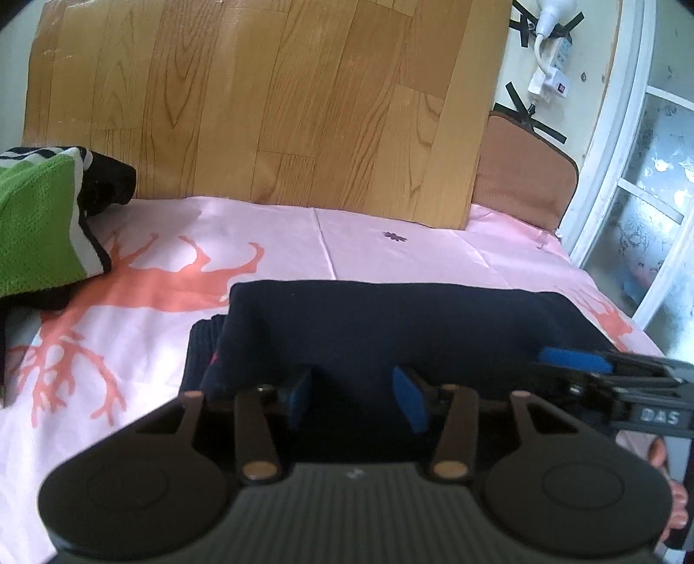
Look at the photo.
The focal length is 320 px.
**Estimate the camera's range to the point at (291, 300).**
174 millimeters.

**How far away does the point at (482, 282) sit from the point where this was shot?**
374 millimeters.

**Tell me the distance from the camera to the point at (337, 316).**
172 millimeters.

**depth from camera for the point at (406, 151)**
457 millimeters.

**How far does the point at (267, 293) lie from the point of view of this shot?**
174 millimeters.

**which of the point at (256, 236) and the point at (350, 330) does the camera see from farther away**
The point at (256, 236).

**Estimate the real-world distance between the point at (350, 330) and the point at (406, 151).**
388 millimeters.

